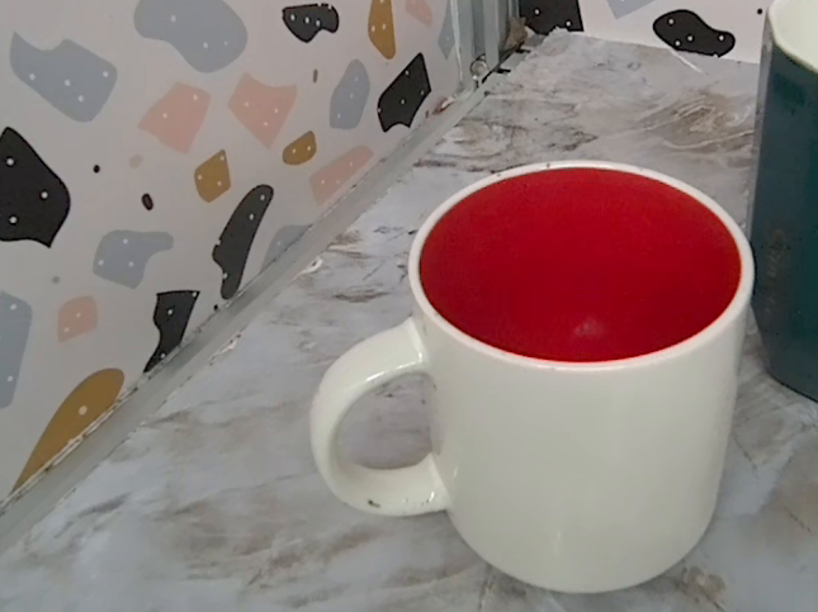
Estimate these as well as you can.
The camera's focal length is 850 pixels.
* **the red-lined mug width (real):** 8 centimeters
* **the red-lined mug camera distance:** 25 centimeters
